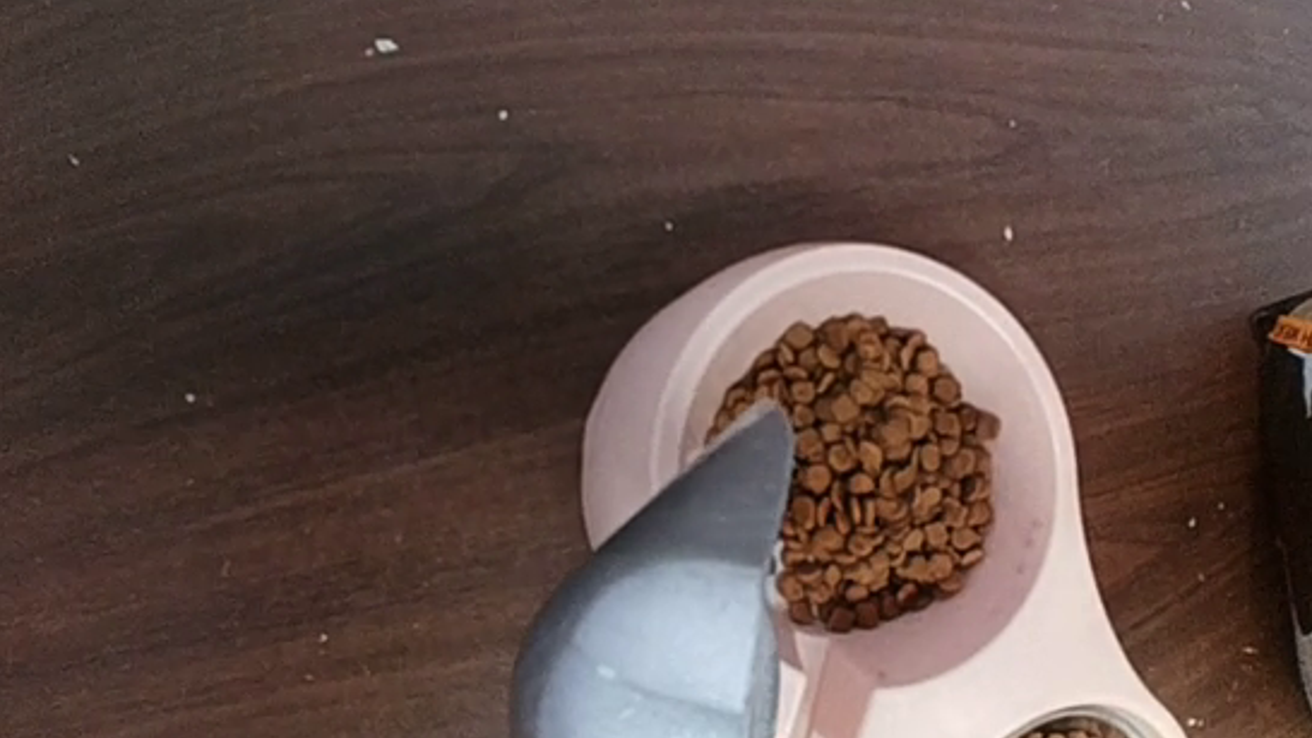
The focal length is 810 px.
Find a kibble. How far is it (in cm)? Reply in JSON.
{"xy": [890, 513], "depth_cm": 24.8}
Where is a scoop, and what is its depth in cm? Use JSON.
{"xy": [645, 671], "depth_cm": 9.7}
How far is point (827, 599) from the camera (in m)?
0.256
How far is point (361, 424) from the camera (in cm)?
24.1
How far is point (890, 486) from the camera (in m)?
0.247
